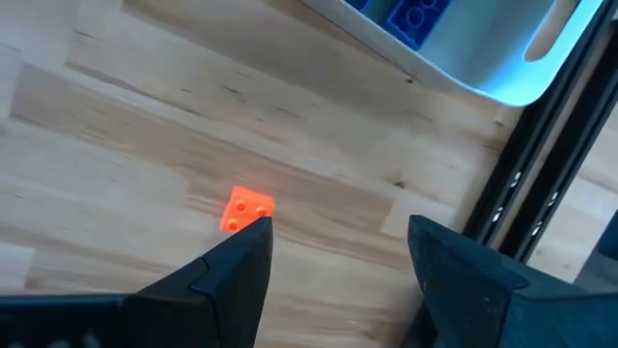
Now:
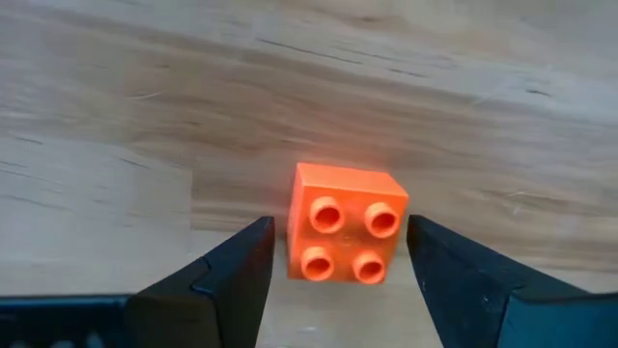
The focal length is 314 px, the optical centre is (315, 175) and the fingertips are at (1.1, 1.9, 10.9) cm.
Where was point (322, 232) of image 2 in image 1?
[237, 213]
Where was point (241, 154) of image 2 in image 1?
[213, 178]
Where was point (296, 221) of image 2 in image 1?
[228, 208]
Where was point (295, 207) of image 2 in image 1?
[229, 202]
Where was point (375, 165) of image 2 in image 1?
[266, 192]
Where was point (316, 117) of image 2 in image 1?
[246, 169]
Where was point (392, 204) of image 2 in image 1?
[266, 208]
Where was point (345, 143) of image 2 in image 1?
[256, 181]
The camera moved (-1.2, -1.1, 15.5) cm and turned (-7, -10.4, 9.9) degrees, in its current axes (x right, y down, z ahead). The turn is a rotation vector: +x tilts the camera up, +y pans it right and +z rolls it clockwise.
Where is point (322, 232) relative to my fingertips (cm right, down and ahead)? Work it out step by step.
Same point in image 1: (237, 213)
Lens distortion: small
Without the rotation = (237, 213) rotated by (7, 10.4, -9.9) degrees = (300, 182)
Disparity in y = 182 − 232 = -50 px
Pixels from centre = 182 − 175 = 7 px
Depth = (focal length × move down − pixels from centre × move ahead) / disparity = (314 × (-1.1) − 7 × 15.5) / (-50) = (-345.4 − 108.5) / (-50) = -453.9 / (-50) = 9.1 cm
Right of the camera = (x − centre x) × depth / focal length = (322 − 315) × 9.1 / 314 = 0.2 cm
Down from the camera = (y − centre y) × depth / focal length = (232 − 175) × 9.1 / 314 = 1.7 cm
Offset = (right, down, depth) − fingertips = (0.2, 1.7, 9.1) − (1.1, 1.9, 10.9) = (-0.9, -0.2, -1.8) cm
Between the fingers? yes
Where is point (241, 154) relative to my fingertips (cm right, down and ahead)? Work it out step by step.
Same point in image 1: (213, 178)
Lens distortion: small
Without the rotation = (213, 178) rotated by (7, 10.4, -9.9) degrees = (271, 152)
Disparity in x = 271 − 241 = 30 px
Pixels from centre = 271 − 315 = -44 px
Depth = (focal length × move right − pixels from centre × move ahead) / disparity = (314 × (-1.2) − (-44) × 15.5) / 30 = (-376.8 − (-682)) / 30 = 305.2 / 30 = 10.2 cm
Right of the camera = (x − centre x) × depth / focal length = (241 − 315) × 10.2 / 314 = -2.4 cm
Down from the camera = (y − centre y) × depth / focal length = (154 − 175) × 10.2 / 314 = -0.7 cm
Offset = (right, down, depth) − fingertips = (-2.4, -0.7, 10.2) − (1.1, 1.9, 10.9) = (-3.5, -2.6, -0.7) cm
Between the fingers? no
